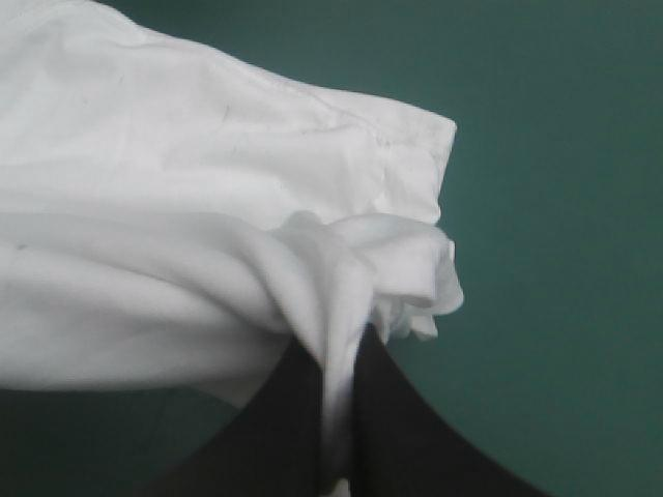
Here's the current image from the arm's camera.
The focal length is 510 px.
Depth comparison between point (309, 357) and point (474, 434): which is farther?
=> Point (474, 434)
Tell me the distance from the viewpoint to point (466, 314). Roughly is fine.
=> Approximately 0.27 meters
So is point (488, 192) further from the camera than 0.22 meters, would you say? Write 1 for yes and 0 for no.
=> 1
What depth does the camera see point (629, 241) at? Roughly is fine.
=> Approximately 0.28 meters
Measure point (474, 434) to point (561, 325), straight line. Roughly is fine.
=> Approximately 0.07 meters
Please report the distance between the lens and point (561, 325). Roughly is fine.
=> Approximately 0.27 meters
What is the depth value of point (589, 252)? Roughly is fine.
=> Approximately 0.28 meters
